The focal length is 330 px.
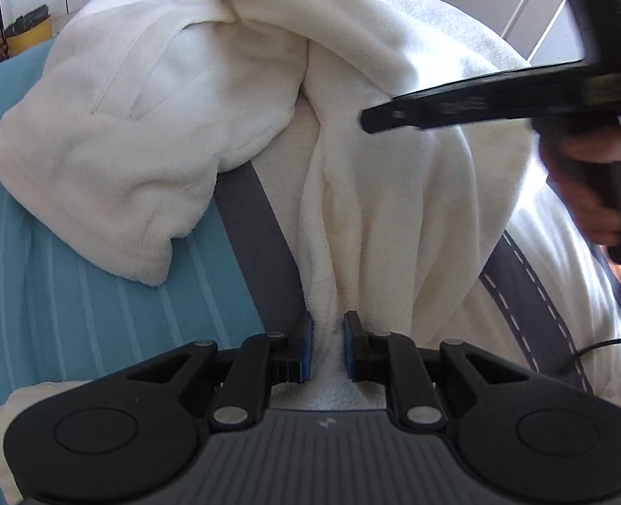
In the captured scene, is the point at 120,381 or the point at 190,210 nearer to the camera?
the point at 120,381

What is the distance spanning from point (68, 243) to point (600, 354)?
1.394 ft

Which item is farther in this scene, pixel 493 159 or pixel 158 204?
pixel 493 159

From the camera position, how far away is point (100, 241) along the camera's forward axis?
0.153 meters

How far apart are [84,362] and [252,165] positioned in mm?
160

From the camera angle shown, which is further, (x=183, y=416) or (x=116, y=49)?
(x=116, y=49)

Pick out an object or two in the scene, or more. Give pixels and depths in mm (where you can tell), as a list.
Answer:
- blue striped bedding (55, 323): 139 mm
- white fleece garment (391, 217)

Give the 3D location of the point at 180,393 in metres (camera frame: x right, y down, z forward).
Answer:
(-0.030, 0.032, 0.067)

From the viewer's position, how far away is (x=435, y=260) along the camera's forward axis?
17.9cm

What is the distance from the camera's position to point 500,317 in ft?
0.679

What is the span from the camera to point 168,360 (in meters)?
0.083

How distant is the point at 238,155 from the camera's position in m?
0.203

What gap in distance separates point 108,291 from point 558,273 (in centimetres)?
34.4

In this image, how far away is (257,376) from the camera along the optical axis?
0.251ft

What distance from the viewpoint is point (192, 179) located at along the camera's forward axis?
168mm

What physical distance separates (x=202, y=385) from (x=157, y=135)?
0.472 feet

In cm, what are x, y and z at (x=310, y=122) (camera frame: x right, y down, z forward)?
(-0.1, -9.6, 23.2)

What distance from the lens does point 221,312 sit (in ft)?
0.543
